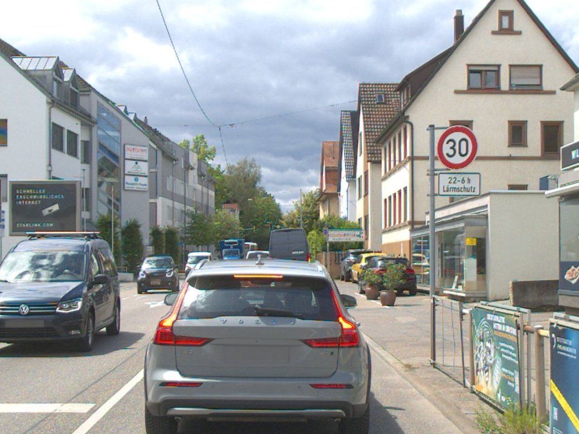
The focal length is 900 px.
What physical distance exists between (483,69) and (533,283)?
20.6 meters

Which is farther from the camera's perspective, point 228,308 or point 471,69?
point 471,69

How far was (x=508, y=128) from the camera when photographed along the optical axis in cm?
4210

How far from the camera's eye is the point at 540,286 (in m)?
23.5

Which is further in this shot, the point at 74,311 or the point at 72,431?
the point at 74,311

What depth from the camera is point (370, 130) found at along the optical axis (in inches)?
2345

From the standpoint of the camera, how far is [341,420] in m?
6.62

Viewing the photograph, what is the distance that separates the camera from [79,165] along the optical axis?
61466mm

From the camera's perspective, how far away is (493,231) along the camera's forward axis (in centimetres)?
2642

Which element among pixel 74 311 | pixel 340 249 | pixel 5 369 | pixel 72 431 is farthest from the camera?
pixel 340 249

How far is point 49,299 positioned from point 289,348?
333 inches

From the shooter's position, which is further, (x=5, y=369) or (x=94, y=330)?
(x=94, y=330)

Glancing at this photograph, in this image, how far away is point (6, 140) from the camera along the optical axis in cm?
5506

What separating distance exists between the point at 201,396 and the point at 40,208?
4358 centimetres

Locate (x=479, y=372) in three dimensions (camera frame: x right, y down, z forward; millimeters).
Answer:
(2080, 1615, 9743)

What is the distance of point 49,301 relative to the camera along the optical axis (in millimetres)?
14063

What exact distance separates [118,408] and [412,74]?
38321 mm

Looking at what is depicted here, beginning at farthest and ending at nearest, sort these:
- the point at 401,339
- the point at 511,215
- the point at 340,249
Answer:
the point at 340,249, the point at 511,215, the point at 401,339

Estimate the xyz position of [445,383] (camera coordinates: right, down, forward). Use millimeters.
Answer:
(1882, 1917, 10786)

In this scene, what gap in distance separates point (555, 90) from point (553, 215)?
56.9 ft

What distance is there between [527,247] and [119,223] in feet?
114

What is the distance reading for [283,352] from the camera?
21.7ft

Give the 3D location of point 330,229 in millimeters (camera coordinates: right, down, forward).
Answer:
(2627, 797, 58025)
